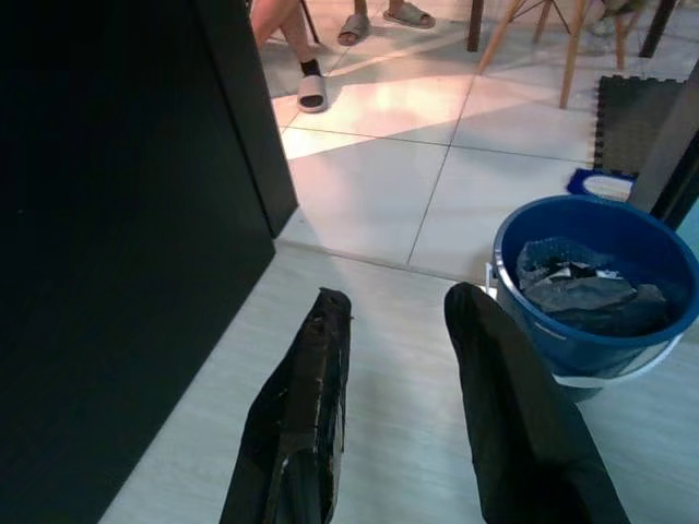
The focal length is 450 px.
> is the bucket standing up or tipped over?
standing upright
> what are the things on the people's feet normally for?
wearing on your feet to walk around
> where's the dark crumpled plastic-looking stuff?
it's inside the blue bucket on the right.
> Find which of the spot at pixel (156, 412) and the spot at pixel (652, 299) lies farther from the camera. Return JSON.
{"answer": "spot at pixel (156, 412)"}
